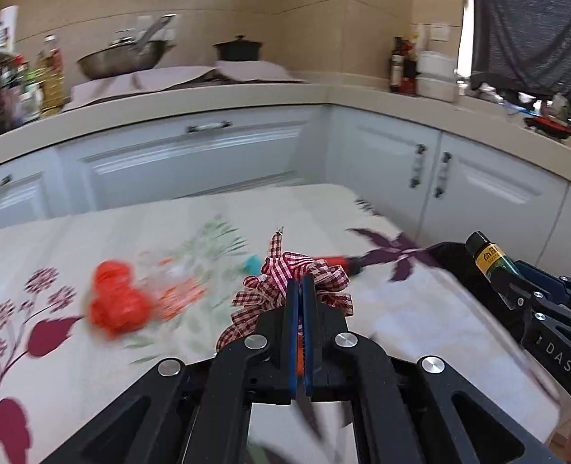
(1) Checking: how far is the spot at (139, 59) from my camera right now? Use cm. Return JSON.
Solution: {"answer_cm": 60.4}
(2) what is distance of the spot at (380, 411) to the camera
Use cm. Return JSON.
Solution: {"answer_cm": 5.2}
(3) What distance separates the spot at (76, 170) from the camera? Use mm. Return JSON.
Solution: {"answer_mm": 502}
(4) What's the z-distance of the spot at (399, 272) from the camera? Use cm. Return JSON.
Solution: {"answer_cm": 29.9}
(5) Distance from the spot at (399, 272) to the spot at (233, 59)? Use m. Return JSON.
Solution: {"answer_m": 0.895}
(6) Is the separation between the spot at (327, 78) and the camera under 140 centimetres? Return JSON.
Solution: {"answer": true}
